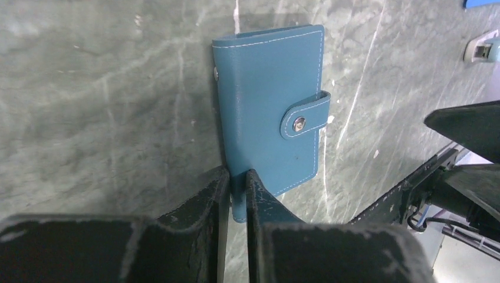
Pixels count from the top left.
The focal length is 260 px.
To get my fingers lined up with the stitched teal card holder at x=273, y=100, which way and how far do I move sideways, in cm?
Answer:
It's 1.9 cm to the right.
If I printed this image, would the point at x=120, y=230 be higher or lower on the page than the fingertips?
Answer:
The point at x=120, y=230 is lower in the image.
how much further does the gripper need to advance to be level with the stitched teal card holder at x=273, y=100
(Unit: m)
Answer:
Something like 0.022 m.
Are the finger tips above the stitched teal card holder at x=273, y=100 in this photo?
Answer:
No.
